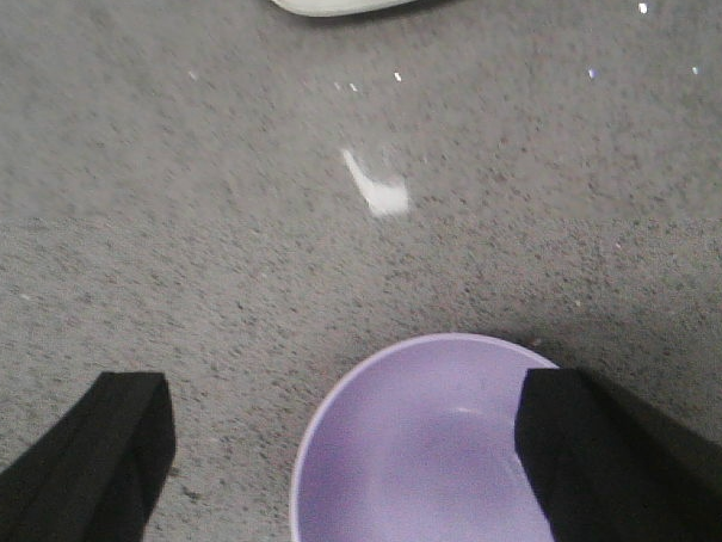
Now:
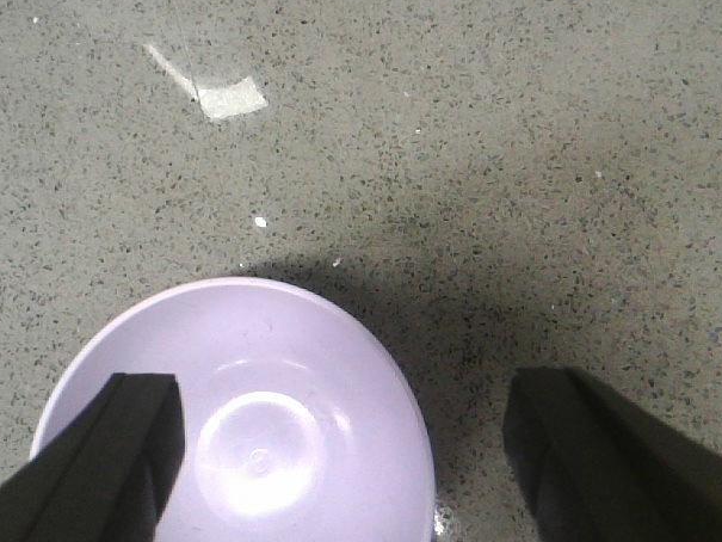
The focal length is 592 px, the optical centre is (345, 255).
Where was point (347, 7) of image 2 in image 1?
[561, 141]
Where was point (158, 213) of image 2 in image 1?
[387, 280]
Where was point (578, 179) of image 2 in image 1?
out of view
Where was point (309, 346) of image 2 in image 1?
hidden
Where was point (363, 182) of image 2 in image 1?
[566, 280]
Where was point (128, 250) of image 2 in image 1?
[359, 305]
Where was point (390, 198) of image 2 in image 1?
[589, 297]
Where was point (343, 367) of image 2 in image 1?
hidden
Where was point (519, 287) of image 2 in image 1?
[707, 391]
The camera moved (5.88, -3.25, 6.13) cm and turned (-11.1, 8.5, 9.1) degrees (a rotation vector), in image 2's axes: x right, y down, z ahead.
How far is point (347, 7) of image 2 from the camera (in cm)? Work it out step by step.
Match in image 1: (561, 141)
Lens distortion: small
Without the rotation = (561, 141) rotated by (11.1, -8.5, -9.1) degrees = (446, -4)
Disparity in x = 446 − 347 = 99 px
Pixels from centre = 446 − 345 = 101 px
Depth = (focal length × move right − pixels from centre × move ahead) / disparity = (592 × 5.88 − 101 × 6.13) / 99 = (3480.96 − 619.13) / 99 = 2861.83 / 99 = 28.9 cm
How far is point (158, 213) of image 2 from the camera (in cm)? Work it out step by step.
Match in image 1: (387, 280)
Lens distortion: small
Without the rotation = (387, 280) rotated by (11.1, -8.5, -9.1) degrees = (293, 165)
Disparity in x = 293 − 158 = 135 px
Pixels from centre = 293 − 345 = -52 px
Depth = (focal length × move right − pixels from centre × move ahead) / disparity = (592 × 5.88 − (-52) × 6.13) / 135 = (3480.96 − (-318.76)) / 135 = 3799.72 / 135 = 28.1 cm
